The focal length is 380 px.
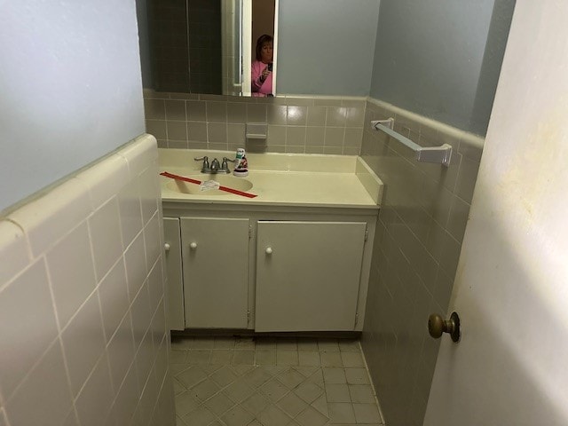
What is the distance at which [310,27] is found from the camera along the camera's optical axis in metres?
1.73

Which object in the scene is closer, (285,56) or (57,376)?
(57,376)

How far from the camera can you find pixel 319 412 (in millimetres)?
1516

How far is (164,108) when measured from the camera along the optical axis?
6.14 feet

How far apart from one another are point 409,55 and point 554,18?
967mm

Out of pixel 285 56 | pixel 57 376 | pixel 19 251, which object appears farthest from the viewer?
pixel 285 56

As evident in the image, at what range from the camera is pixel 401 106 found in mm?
1409

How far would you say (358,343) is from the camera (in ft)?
6.21

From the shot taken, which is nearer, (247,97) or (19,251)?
(19,251)

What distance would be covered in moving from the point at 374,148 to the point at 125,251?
1.28 metres

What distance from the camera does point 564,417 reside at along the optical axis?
0.40m

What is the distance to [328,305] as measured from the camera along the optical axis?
1.77m

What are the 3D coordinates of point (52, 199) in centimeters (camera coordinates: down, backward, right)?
(-2, -44, -27)

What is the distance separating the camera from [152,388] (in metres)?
0.89

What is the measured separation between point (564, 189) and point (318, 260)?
4.24 feet

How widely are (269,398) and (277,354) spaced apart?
0.26 meters

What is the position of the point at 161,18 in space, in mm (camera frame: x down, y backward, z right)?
(-883, -1732, -553)

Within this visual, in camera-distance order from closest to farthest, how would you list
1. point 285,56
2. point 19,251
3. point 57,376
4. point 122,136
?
point 19,251 → point 57,376 → point 122,136 → point 285,56

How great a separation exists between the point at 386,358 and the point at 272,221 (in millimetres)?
707

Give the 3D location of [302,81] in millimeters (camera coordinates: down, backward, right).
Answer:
(-628, -1819, 87)

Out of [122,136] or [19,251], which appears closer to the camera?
[19,251]

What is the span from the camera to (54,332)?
46 centimetres

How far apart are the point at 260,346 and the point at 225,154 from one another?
3.18 ft
